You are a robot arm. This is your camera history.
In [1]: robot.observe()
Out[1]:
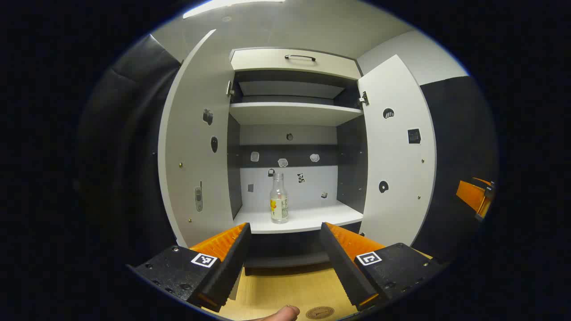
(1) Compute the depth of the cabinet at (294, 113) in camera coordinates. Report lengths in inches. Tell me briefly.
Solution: The depth of the cabinet at (294, 113) is 20.2 in.
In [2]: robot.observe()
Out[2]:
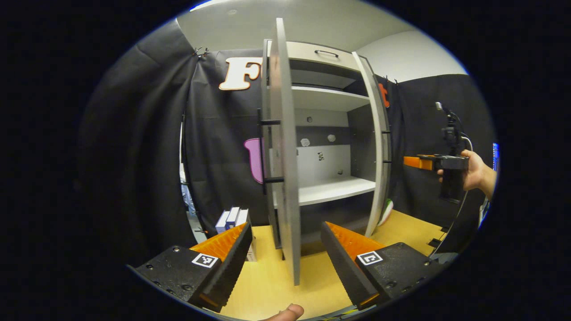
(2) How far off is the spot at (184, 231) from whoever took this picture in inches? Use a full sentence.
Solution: Relative to the camera, the spot at (184, 231) sits at a depth of 21.7 in.
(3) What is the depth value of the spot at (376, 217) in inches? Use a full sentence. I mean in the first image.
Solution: The picture puts the spot at (376, 217) at a depth of 13.9 in.
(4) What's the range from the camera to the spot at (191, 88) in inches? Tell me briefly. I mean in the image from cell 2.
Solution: The spot at (191, 88) is at a depth of 23.2 in.
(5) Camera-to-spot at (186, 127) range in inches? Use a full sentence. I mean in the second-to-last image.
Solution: The spot at (186, 127) has a depth from the camera of 6.8 in.
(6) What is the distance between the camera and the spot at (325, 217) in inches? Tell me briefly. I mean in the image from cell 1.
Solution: The spot at (325, 217) sits 19.0 in from the camera.
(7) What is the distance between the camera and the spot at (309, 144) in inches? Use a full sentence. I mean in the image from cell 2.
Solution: The estimated depth of the spot at (309, 144) from the camera is 29.0 in.
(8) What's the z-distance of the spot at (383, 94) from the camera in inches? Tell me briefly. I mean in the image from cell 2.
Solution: The spot at (383, 94) sits 31.5 in from the camera.
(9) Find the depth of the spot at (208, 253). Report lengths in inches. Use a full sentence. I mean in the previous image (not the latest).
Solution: The picture puts the spot at (208, 253) at a depth of 3.1 in.
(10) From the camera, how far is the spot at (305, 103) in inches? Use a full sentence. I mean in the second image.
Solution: The spot at (305, 103) has a depth from the camera of 24.7 in.
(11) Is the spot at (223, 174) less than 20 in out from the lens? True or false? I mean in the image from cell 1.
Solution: true
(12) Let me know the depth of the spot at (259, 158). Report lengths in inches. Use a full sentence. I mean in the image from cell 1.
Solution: The camera is separated from the spot at (259, 158) by 26.1 in.
